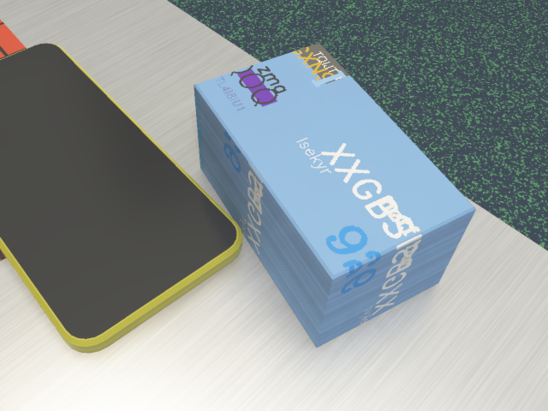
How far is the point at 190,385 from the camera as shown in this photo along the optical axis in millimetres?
196

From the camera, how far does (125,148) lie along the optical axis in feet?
0.807

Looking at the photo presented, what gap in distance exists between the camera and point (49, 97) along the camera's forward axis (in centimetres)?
26.2

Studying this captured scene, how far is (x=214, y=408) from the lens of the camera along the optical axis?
192 mm

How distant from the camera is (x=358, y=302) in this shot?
19.4cm

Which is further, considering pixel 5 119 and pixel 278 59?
pixel 5 119

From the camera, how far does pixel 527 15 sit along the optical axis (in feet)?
4.887

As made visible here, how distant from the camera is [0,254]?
0.730ft

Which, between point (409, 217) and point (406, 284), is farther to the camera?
point (406, 284)

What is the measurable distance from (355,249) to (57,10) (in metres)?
0.226

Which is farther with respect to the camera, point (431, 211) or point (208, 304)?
point (208, 304)

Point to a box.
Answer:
[326, 189]

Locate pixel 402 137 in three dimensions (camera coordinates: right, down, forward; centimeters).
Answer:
(4.3, -2.3, 20.3)

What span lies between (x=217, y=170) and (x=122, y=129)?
51 millimetres

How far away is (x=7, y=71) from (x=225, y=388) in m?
0.175

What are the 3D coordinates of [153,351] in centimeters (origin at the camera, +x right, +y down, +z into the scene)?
(-4.0, 4.9, 20.3)

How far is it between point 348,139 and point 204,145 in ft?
0.199

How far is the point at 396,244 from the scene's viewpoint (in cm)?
17.7
